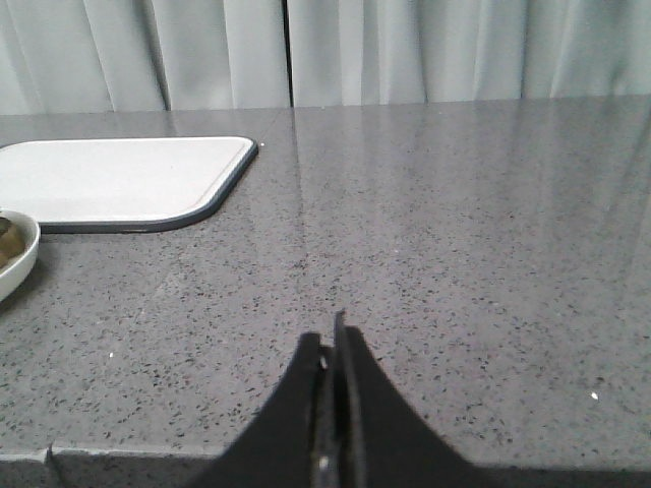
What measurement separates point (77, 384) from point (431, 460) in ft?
0.71

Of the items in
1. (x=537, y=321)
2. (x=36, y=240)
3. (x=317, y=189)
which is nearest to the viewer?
(x=537, y=321)

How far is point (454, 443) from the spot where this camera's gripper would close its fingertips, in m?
0.10

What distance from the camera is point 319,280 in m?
0.31

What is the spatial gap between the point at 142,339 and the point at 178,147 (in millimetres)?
344

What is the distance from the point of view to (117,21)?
0.72 metres

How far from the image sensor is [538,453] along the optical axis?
189mm

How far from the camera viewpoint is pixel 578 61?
70.2 centimetres

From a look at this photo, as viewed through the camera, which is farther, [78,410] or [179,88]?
[179,88]

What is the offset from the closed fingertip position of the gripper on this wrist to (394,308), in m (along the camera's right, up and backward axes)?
(0.037, -0.010, -0.161)

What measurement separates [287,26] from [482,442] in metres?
0.66

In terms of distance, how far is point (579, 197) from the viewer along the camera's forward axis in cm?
40.3

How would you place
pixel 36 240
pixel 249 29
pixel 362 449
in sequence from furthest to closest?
pixel 249 29, pixel 36 240, pixel 362 449

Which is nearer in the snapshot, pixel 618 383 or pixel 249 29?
pixel 618 383

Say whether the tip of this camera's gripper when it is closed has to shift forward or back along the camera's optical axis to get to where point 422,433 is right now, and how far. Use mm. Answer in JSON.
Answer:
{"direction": "back", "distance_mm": 44}

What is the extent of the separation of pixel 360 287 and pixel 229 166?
245mm

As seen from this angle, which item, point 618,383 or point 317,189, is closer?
point 618,383

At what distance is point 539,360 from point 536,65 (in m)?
0.60

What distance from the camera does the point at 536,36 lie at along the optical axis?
69.7 centimetres

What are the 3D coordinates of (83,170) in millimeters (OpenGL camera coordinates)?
(-239, 62, -506)

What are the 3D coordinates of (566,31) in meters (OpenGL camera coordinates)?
(0.327, 0.270, -0.679)

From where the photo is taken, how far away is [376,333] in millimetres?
258

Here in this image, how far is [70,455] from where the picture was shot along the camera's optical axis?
202 mm

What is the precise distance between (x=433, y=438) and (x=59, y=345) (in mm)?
245

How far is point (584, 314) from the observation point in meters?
0.27

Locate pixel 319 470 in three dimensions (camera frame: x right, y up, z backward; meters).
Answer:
(0.000, -0.030, -0.064)

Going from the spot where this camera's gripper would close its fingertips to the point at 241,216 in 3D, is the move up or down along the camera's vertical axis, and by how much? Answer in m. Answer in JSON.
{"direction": "up", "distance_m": 0.045}
